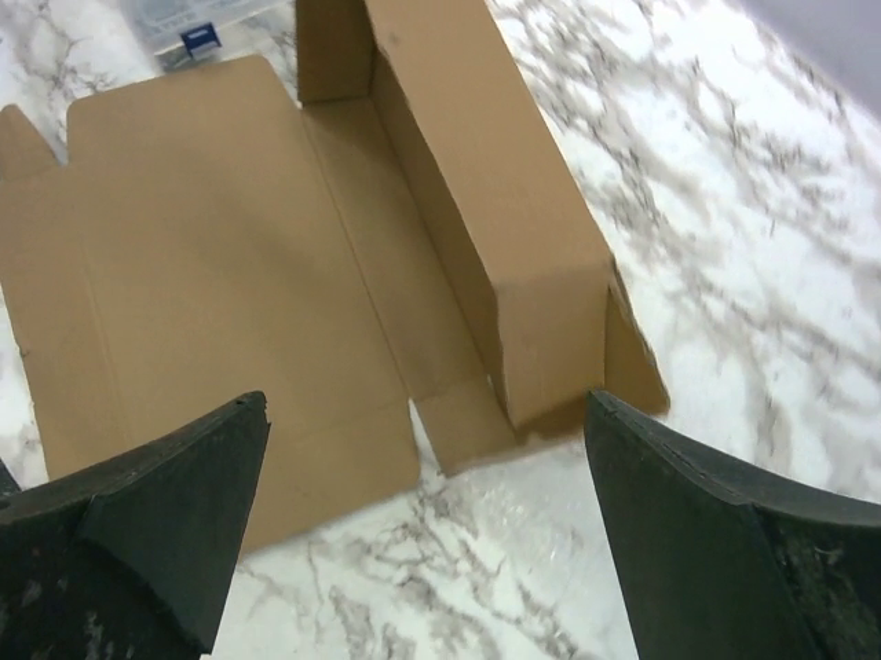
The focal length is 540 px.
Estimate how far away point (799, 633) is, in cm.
6.2
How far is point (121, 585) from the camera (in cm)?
8.2
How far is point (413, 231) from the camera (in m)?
0.415
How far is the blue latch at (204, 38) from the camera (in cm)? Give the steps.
Physical size ≈ 2.6 cm
Edges: (184, 47), (216, 33)
Apparent size = √((216 − 184)² + (47 − 33)²) = 35 px
Distance = focal length × physical size ÷ apparent size = 540 × 2.6 ÷ 35 = 40.1 cm
